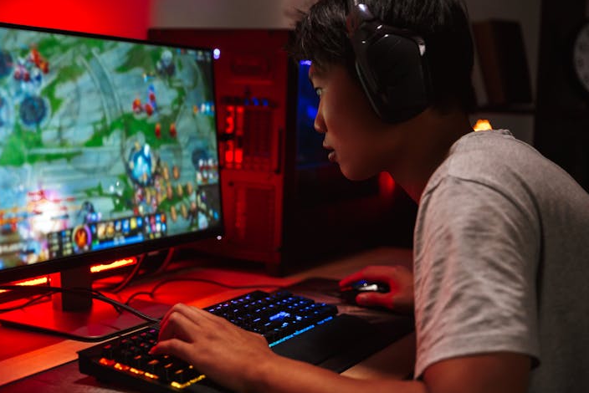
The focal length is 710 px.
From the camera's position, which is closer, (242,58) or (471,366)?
(471,366)

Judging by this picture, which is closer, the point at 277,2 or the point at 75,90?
the point at 75,90

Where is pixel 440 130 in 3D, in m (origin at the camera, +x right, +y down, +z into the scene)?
(0.19, -0.09, 0.91)

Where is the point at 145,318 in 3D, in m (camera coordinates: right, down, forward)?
(-0.23, 0.19, 1.09)

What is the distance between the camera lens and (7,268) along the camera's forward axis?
3.26 ft

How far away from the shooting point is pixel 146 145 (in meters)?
1.22

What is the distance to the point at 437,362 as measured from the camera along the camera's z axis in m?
0.66

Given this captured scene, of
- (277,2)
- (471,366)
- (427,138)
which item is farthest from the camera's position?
(277,2)

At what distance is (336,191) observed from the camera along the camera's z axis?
1.64 m

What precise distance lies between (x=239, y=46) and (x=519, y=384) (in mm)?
1003

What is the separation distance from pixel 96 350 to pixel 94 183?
0.32 meters

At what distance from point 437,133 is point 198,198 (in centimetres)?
56

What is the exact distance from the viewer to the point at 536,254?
727 mm

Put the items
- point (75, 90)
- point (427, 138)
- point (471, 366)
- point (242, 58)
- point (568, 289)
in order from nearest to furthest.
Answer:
point (471, 366) < point (568, 289) < point (427, 138) < point (75, 90) < point (242, 58)

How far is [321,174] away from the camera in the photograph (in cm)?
157

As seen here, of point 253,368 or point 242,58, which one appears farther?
point 242,58

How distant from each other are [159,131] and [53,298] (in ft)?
1.09

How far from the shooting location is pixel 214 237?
4.45 feet

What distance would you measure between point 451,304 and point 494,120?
2.04 meters

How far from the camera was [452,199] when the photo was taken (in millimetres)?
701

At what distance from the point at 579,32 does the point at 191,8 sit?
1.44m

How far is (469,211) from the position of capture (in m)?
0.68

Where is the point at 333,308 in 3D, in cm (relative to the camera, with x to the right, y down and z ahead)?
(6, 18, 113)
